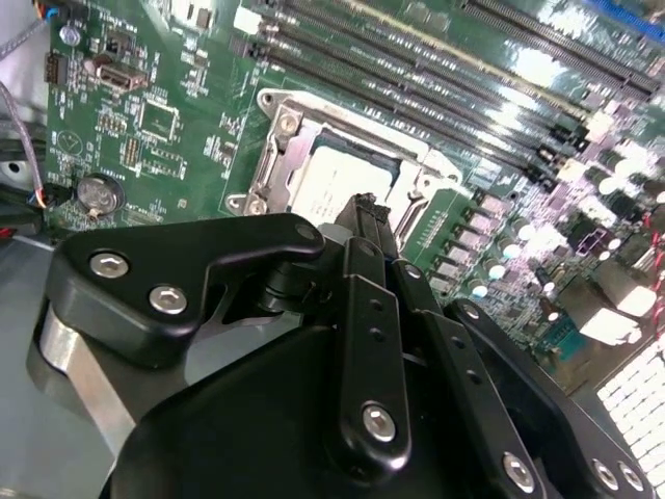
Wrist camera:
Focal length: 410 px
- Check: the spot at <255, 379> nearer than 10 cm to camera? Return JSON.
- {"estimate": true}
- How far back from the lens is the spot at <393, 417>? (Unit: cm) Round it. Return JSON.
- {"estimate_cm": 7}
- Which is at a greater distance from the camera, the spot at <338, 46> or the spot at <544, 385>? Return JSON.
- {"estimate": "spot at <338, 46>"}
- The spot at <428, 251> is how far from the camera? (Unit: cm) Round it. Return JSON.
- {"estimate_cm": 22}
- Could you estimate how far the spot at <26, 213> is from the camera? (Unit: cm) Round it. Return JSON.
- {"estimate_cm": 22}
